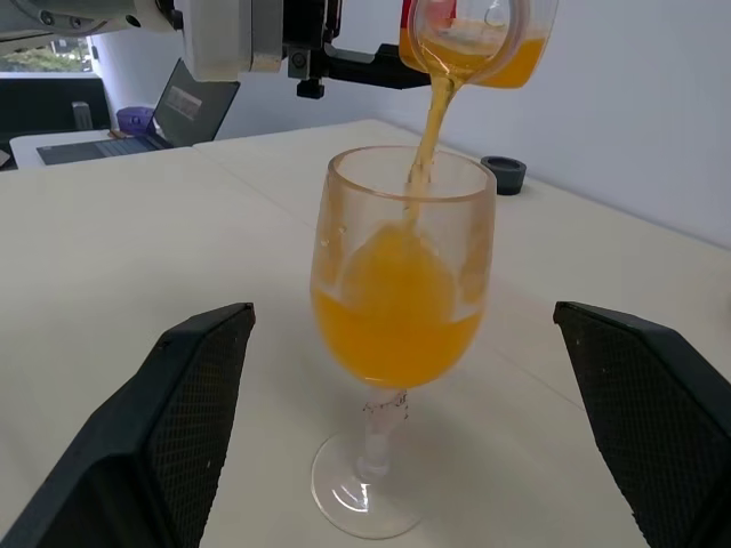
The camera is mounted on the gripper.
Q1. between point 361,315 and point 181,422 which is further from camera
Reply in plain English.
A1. Looks like point 361,315.

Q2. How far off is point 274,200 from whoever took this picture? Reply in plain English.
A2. Estimated at 560 millimeters.

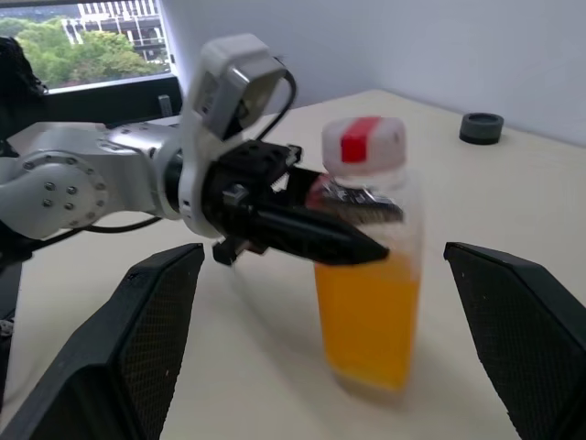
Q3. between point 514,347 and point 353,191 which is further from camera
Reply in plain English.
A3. Looks like point 353,191.

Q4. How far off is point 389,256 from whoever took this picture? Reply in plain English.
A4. Estimated at 171 millimeters.

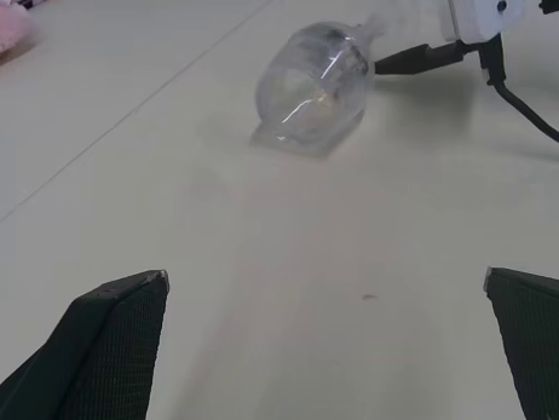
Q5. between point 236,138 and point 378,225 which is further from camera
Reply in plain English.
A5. Looks like point 236,138.

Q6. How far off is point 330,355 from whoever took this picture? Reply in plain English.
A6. Estimated at 207 millimeters.

